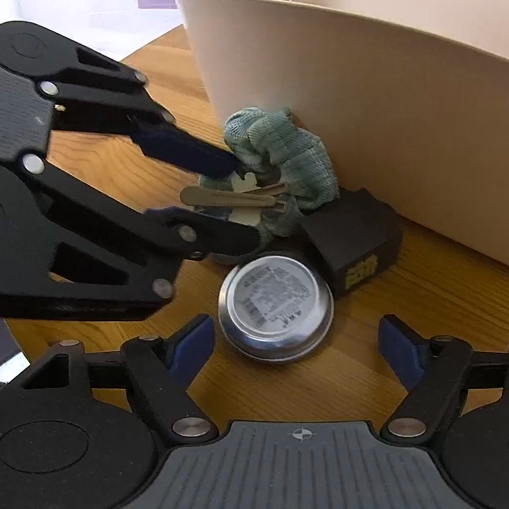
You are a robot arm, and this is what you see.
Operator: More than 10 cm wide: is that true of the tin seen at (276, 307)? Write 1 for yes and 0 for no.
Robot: 0
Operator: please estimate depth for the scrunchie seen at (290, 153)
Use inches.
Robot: 6.6 in
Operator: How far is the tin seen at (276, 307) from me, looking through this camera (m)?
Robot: 0.159 m
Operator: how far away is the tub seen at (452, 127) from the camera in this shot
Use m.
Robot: 0.128 m
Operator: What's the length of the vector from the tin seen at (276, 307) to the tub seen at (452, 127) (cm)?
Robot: 10.6 cm
